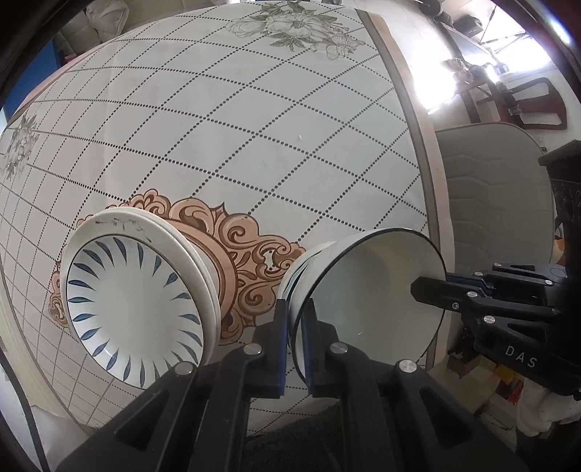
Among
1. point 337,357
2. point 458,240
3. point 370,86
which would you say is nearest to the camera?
point 337,357

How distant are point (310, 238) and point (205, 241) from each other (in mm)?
111

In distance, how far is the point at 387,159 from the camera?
244mm

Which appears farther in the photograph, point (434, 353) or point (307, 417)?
point (434, 353)

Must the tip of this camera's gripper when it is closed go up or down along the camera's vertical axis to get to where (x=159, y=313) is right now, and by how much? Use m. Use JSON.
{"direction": "down", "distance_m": 0.035}

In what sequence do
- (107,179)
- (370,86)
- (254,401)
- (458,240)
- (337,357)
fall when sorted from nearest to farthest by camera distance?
(337,357) → (107,179) → (370,86) → (254,401) → (458,240)

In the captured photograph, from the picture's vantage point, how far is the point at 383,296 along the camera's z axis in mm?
158

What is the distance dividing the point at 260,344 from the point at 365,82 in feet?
1.042

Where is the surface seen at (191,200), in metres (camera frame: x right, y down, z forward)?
(-0.104, -0.048, 0.208)

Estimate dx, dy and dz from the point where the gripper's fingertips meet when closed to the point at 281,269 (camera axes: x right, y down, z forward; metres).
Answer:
(-0.011, -0.011, 0.106)

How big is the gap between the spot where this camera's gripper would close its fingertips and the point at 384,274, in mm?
75

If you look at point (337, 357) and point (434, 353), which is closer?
point (337, 357)

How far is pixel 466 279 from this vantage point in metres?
0.120

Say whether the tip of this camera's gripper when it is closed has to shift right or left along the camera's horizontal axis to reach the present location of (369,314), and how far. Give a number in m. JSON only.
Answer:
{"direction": "right", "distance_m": 0.061}

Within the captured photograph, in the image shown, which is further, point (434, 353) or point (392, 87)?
point (434, 353)

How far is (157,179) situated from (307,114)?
0.593ft

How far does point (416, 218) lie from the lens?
0.263 metres

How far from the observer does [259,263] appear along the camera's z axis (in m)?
0.231

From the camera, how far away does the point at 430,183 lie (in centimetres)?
26.2

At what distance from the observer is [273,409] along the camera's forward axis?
26.1 cm

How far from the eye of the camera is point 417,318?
139 millimetres

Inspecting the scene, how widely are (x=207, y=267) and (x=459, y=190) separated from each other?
526 mm

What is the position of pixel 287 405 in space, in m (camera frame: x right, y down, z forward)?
(-0.007, 0.231, 0.264)

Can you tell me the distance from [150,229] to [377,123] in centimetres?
28.0

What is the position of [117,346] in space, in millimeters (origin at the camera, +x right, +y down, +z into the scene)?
(-209, 119, 184)

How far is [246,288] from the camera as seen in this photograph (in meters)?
0.232

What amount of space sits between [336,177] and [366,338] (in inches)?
6.63
